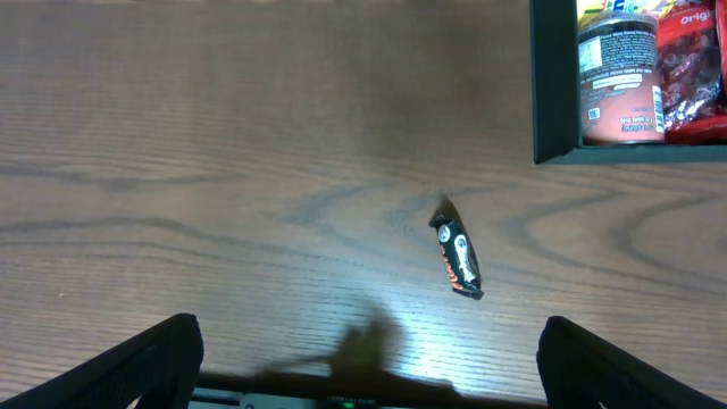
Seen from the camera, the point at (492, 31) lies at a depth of 14 inches.
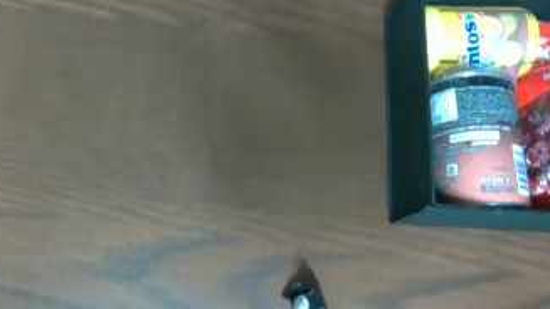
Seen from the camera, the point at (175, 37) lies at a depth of 19 inches.
